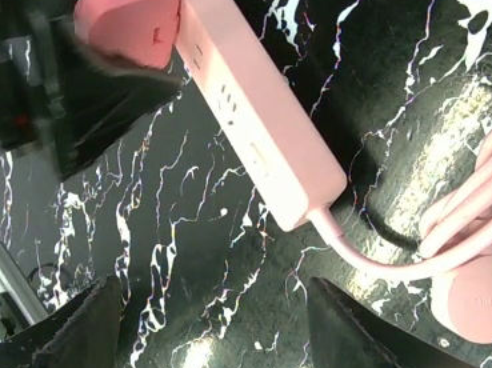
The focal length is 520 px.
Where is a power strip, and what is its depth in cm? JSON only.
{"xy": [298, 175], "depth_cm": 25.1}
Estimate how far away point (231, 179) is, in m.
0.335
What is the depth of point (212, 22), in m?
0.277
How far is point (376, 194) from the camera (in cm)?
26.3
